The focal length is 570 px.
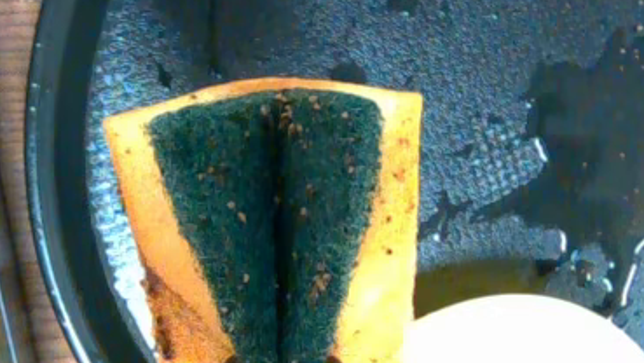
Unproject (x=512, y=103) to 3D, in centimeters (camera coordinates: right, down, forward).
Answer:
(7.6, -3.1, 23.4)

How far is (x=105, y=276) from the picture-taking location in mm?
202

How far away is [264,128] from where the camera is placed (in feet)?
0.283

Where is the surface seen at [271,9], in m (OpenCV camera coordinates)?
(-0.018, -0.061, 0.199)

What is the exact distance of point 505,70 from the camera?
22.9 cm

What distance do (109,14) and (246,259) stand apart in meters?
0.134

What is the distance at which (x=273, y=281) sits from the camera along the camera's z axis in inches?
3.30

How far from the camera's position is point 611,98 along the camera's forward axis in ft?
0.806

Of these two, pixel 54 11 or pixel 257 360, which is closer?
pixel 257 360

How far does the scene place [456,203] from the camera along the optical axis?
0.780 ft

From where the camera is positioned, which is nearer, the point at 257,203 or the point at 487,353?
the point at 257,203

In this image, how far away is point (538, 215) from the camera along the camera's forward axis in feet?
0.819

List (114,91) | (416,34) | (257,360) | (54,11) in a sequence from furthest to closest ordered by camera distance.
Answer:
1. (416,34)
2. (114,91)
3. (54,11)
4. (257,360)

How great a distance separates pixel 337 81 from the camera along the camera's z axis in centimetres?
21.2

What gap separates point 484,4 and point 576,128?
6.8 centimetres

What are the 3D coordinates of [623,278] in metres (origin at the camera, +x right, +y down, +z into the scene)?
(0.139, 0.045, 0.270)

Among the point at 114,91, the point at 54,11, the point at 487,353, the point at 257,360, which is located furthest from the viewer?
the point at 487,353

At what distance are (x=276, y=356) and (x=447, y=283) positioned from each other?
0.175 metres

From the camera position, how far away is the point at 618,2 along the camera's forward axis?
0.236 metres

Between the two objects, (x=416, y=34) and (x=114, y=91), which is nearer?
(x=114, y=91)

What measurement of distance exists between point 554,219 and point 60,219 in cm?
20.0

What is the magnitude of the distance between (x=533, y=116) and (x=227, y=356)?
191 mm

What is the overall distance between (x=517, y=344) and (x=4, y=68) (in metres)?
0.226
